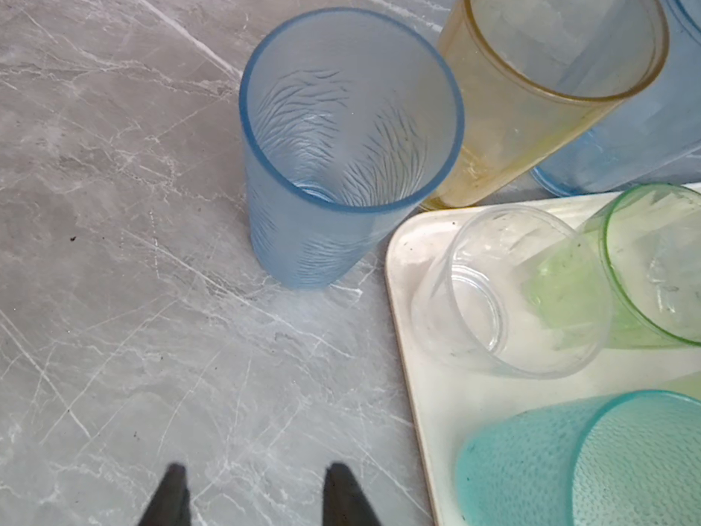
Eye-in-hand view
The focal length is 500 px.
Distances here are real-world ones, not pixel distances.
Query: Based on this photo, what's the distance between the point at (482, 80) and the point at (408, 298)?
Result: About 0.136 meters
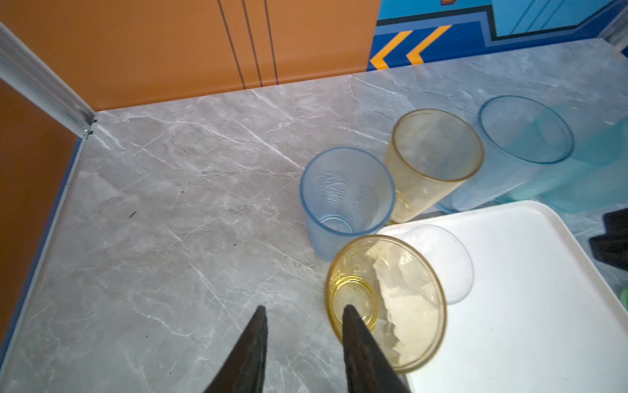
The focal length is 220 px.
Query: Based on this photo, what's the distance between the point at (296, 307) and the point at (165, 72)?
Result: About 0.465 meters
